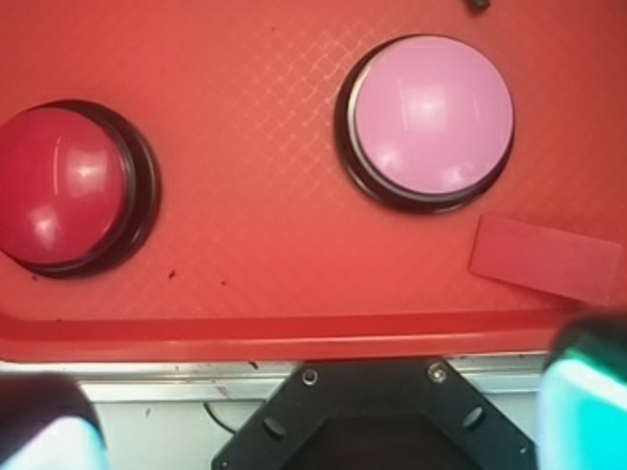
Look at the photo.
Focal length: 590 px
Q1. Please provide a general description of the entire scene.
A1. A red tray with a textured surface holds two domed buttons with black bases, one red on the left and one pink towards the right. A red rectangular block lies near the right edge, and a few small dark specks are scattered on the tray. Black gripper hardware is visible along the bottom of the view, in front of a pale surface.

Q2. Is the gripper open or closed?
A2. Open

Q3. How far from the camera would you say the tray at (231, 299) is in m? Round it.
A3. 0.30 meters

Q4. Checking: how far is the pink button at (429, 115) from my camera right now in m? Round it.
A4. 0.26 meters

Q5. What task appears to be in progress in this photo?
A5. Possibly pressing a button

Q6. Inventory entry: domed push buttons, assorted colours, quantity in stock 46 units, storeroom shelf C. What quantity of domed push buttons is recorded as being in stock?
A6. 46 units

